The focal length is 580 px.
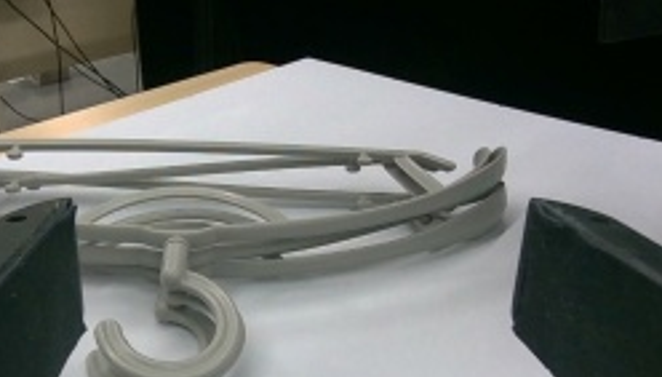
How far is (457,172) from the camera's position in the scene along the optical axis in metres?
0.463

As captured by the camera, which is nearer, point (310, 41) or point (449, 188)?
point (449, 188)

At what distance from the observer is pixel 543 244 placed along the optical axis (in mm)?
96

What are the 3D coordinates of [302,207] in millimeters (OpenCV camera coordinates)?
(-20, 13, 401)

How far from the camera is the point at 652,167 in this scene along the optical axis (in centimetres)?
49.3

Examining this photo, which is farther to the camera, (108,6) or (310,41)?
(108,6)

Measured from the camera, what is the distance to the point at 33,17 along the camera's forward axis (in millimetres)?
1537

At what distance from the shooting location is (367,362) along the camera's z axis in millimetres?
279

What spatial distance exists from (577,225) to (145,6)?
4.943ft

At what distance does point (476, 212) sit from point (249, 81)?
34.5 cm

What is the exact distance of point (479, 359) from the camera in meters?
0.289

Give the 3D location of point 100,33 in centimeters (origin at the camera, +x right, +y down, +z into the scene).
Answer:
(-71.9, -48.5, 172.0)

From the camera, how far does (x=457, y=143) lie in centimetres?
51.6

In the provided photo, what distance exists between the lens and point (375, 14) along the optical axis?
1201 millimetres

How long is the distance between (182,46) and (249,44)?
19.7 centimetres

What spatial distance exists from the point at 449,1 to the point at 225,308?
37.26 inches

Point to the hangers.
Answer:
[246, 201]

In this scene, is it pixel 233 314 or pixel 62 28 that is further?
pixel 62 28
